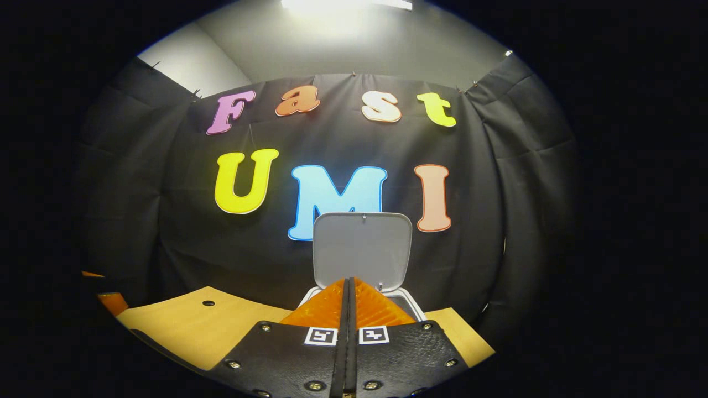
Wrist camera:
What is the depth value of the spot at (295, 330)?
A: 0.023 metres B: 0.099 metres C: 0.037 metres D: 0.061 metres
D: 0.061 metres
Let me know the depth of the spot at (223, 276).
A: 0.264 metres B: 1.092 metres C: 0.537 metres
C: 0.537 metres
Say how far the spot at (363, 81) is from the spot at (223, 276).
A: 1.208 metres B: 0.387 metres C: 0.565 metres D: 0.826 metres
A: 1.208 metres
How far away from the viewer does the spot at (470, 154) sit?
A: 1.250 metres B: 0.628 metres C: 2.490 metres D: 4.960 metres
B: 0.628 metres
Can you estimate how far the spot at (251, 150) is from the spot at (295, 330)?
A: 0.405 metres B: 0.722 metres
B: 0.722 metres
